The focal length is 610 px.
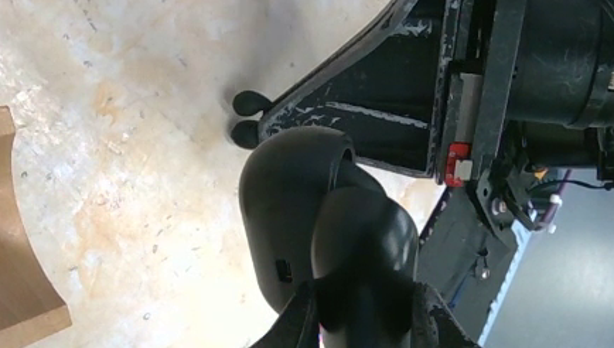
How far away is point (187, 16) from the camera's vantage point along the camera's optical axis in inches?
10.86

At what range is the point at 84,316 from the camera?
24.3cm

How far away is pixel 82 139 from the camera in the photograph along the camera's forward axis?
0.796ft

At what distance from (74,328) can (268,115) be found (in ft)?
0.384

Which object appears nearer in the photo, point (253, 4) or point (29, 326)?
point (29, 326)

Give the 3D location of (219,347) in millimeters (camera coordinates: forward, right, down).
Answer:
(292, -41, 83)

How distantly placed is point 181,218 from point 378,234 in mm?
168

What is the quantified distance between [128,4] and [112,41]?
0.017 m

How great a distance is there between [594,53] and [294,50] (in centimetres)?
15.1

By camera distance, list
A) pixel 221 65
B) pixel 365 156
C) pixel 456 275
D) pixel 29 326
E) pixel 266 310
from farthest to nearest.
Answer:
pixel 456 275
pixel 266 310
pixel 221 65
pixel 365 156
pixel 29 326

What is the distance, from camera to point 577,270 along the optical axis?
63.1 centimetres

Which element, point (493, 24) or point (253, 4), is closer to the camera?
point (493, 24)

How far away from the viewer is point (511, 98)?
0.785 ft

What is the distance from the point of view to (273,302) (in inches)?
5.99

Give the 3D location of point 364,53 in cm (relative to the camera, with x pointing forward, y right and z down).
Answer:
(24.6, 2.3, -4.8)

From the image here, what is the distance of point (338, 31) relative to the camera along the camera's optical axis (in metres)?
0.348

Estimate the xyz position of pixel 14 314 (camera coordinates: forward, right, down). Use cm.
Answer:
(20.3, -9.3, 4.6)

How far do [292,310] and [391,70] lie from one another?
149 mm

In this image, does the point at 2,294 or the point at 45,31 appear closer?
the point at 2,294

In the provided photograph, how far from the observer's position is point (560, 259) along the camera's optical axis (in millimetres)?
598

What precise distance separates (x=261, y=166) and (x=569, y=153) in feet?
1.300

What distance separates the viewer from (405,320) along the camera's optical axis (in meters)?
0.132

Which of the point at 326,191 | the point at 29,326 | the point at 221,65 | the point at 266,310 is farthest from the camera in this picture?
the point at 266,310
